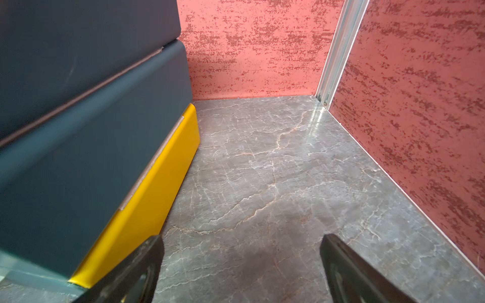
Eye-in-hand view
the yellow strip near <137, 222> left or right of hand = Left
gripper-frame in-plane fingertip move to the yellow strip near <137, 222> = Left by 9 cm, down by 3 cm
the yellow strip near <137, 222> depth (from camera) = 14 cm
